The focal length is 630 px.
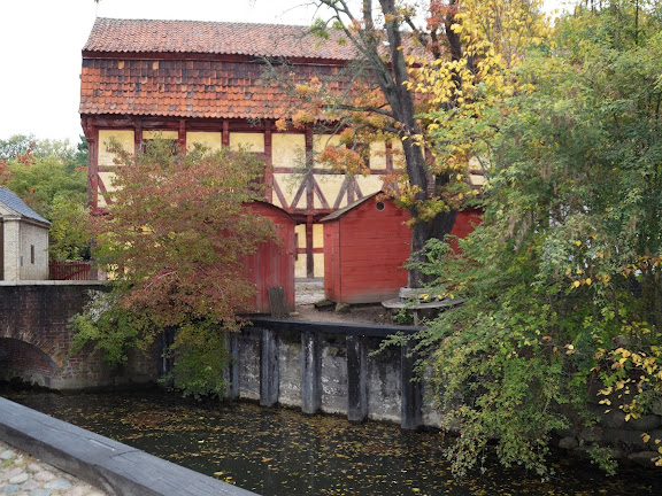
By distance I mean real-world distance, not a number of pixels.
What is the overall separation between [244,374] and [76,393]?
4000mm

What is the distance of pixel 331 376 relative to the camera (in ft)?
39.3

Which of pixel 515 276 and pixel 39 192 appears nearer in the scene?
pixel 515 276

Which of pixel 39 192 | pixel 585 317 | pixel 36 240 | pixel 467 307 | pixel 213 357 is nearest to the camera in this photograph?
pixel 585 317

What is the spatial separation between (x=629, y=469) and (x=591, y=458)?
1.59ft

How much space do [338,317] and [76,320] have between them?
5.88 m

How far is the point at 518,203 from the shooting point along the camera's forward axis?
7.44 metres

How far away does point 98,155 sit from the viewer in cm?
1785

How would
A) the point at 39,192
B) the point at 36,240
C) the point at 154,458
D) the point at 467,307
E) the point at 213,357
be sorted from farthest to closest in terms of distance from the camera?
the point at 39,192 → the point at 36,240 → the point at 213,357 → the point at 467,307 → the point at 154,458

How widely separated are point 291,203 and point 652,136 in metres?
12.7

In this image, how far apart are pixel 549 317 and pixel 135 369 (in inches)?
393

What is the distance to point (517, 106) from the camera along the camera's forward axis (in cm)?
843

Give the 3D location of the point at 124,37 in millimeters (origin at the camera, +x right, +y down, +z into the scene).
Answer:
(-6566, -6711, 19760)

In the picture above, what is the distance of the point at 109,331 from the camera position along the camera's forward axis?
44.8 feet

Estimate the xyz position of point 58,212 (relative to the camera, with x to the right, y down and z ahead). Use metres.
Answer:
(-10.26, -1.32, 23.27)

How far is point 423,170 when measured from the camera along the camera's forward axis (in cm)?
1297

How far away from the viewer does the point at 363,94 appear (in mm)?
13989

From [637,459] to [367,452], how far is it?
380cm

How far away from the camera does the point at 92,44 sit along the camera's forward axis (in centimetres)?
1876

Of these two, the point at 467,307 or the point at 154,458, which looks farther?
the point at 467,307

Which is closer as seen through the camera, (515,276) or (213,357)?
(515,276)

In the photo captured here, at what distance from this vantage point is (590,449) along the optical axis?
8.62m

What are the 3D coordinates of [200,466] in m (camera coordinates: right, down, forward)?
(-1.93, 3.23, 9.19)
